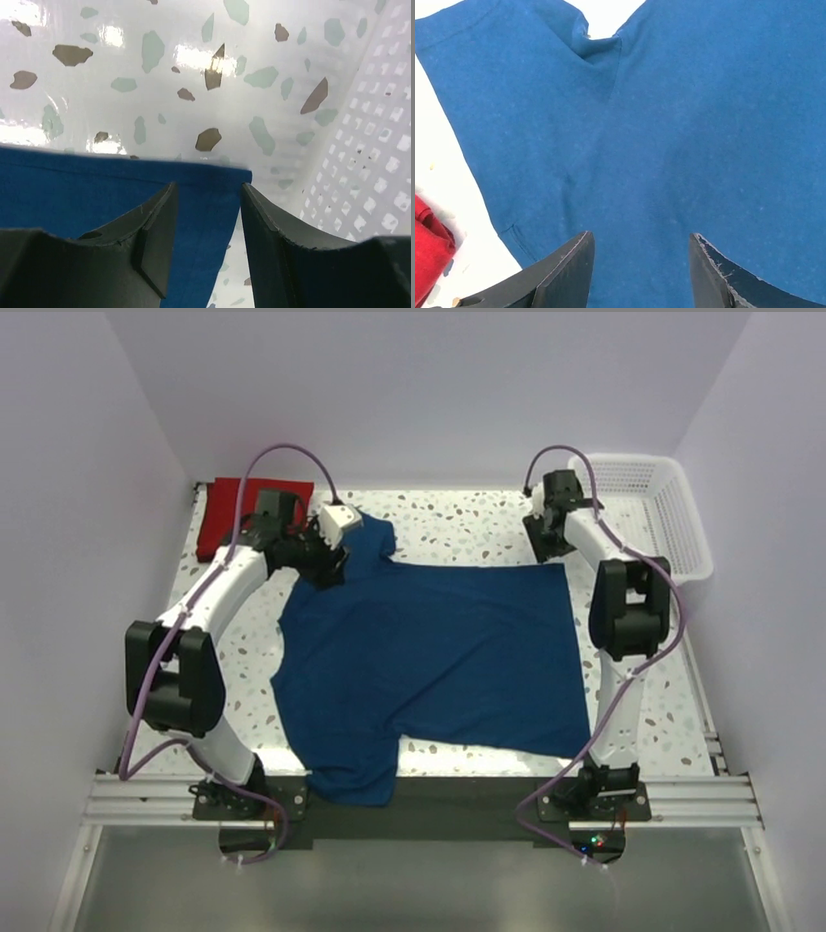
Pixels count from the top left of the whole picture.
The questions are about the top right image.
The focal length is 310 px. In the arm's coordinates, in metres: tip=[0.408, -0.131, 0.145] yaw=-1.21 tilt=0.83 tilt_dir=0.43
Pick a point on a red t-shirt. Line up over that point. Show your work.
Red t-shirt: pixel (419, 257)
Spot straight below the gripper: (656, 213)
Error right in the picture ≈ -0.175 m
Error up in the picture ≈ -0.029 m
Picture right, in the arm's axes = (cos(yaw), sin(yaw)) = (cos(-1.21), sin(-1.21)) = (0.353, -0.936)
Picture up, in the arm's axes = (-sin(yaw), cos(yaw)) = (0.936, 0.353)
Move = error right × picture right + error up × picture up = -0.175 × (0.353, -0.936) + (-0.029) × (0.936, 0.353) = (-0.089, 0.154) m
Goal = tip + move = (0.408, -0.131) + (-0.089, 0.154) = (0.319, 0.023) m
Length of the move = √((-0.089)² + 0.154²) = 0.178 m
Lined up already (within 0.02 m)? 0.178 ≥ 0.02, so no
